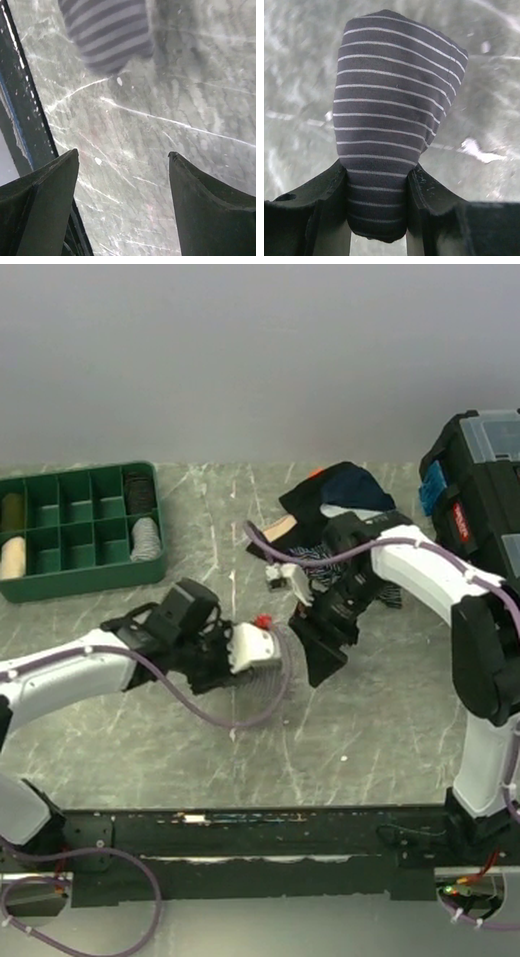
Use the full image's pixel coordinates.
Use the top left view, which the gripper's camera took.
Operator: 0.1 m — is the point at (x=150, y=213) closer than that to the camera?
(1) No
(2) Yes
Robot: (1) No
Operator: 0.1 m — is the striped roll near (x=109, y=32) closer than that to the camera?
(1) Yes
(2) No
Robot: (2) No
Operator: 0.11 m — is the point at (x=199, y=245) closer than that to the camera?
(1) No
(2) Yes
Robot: (2) Yes
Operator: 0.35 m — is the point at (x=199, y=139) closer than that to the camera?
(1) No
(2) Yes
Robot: (2) Yes
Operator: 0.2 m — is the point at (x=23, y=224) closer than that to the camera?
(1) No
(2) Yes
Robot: (2) Yes
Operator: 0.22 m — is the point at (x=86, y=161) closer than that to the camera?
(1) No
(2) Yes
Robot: (1) No
